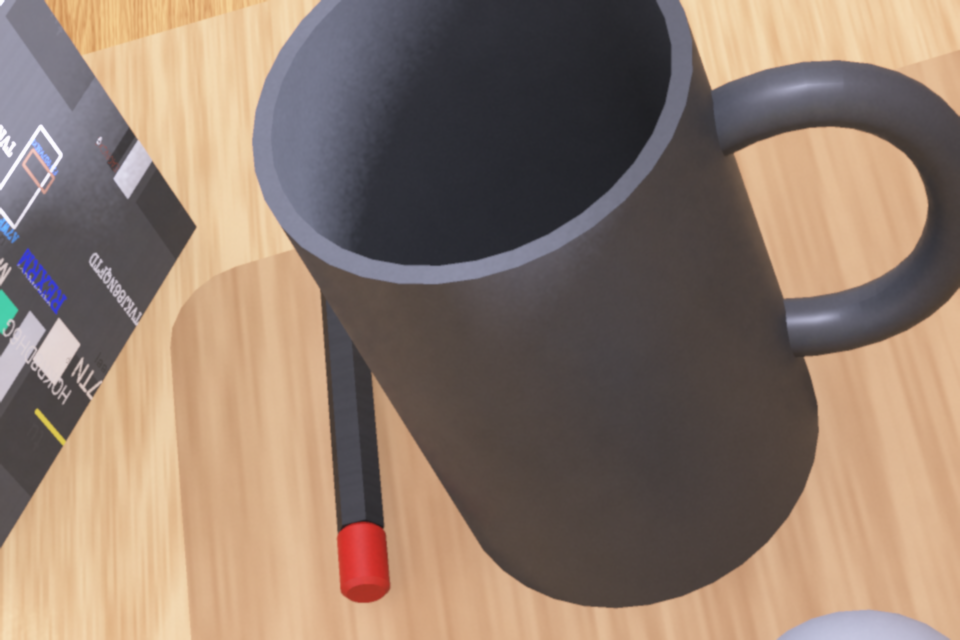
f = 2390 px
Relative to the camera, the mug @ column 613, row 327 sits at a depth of 0.34 m.
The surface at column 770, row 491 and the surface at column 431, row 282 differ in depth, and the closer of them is the surface at column 431, row 282.
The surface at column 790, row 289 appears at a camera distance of 0.44 m.
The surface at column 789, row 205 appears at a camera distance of 0.45 m.
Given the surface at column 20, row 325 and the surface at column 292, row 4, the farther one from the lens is the surface at column 292, row 4.
